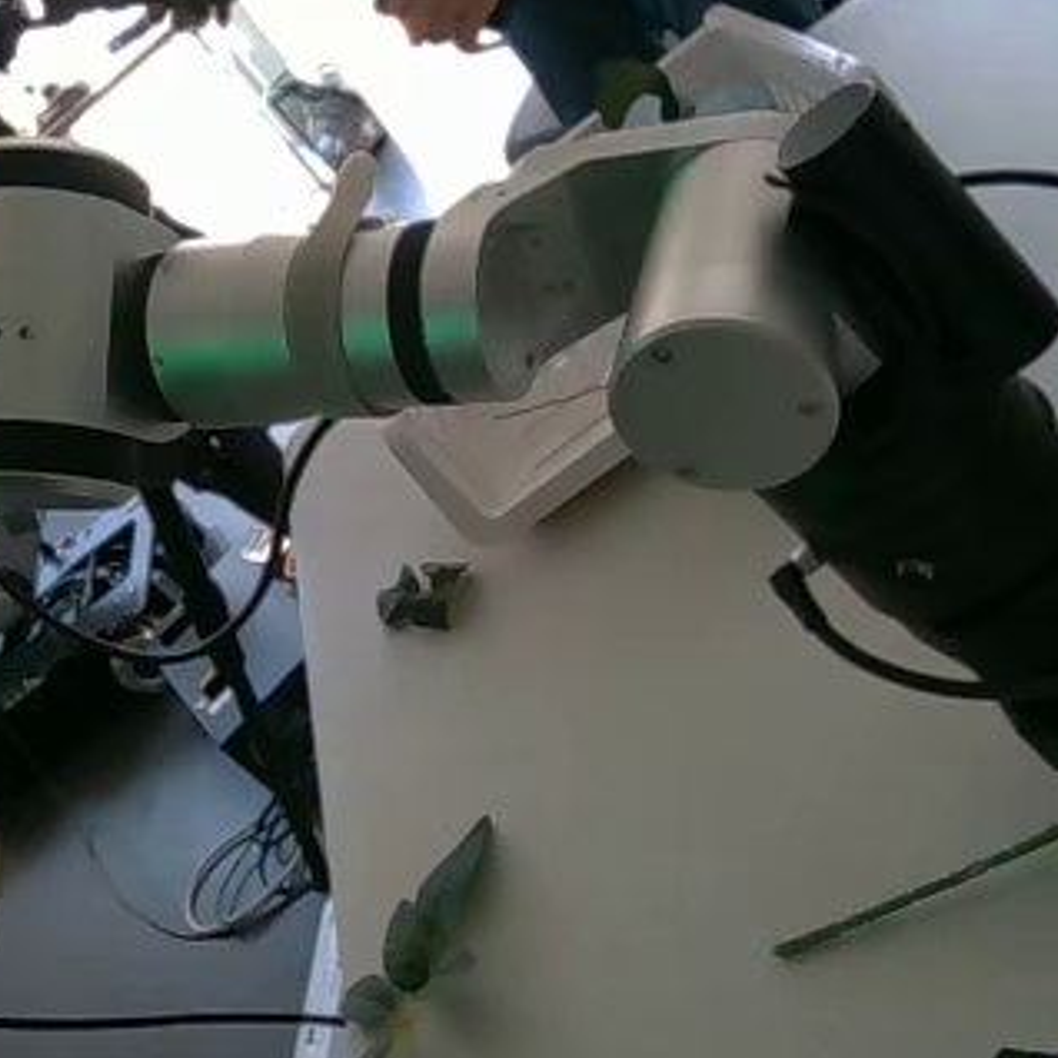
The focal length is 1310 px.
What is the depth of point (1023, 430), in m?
0.398
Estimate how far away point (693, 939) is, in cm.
57.0
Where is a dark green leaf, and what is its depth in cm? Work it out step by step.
Location: (407, 953)
Opposite edges: (407, 903), (407, 989)
Size in pixels = 989 - 903 = 86 px
Real size ≈ 4.3 cm
Distance = focal length × real size / size in pixels = 1310 × 4.3 / 86 = 65.5 cm
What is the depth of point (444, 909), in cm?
66.4
